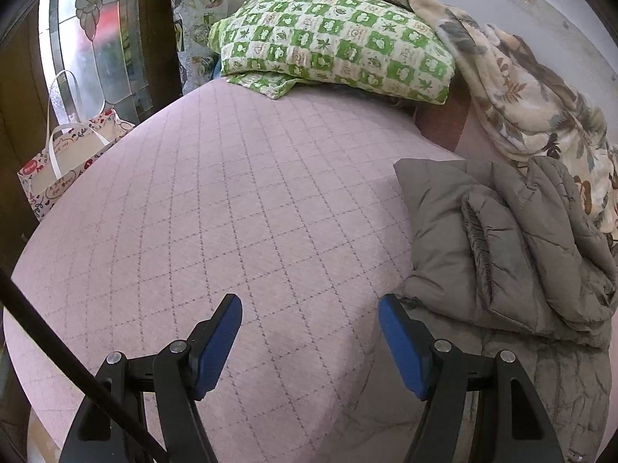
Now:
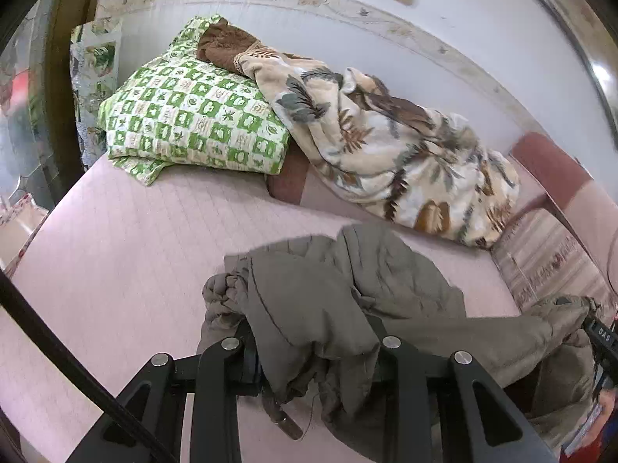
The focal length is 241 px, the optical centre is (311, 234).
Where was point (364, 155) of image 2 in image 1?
[523, 109]
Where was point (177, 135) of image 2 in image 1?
[321, 42]
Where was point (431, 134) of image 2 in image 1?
[572, 106]
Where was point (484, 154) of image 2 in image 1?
[609, 144]
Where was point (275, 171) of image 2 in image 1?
[441, 100]
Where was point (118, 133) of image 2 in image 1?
[238, 44]
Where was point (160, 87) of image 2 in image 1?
[295, 1]
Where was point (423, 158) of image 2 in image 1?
[570, 128]
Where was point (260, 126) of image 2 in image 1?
[427, 44]
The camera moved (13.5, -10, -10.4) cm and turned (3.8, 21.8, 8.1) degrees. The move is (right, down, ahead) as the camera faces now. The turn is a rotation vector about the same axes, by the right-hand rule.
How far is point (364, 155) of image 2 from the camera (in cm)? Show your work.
Same point in image 1: (523, 109)
Lens distortion: too large to triangulate
Depth ≈ 57.6 cm
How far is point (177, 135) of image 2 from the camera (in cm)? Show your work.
Same point in image 1: (321, 42)
Lens distortion: too large to triangulate
Depth ≈ 43.2 cm
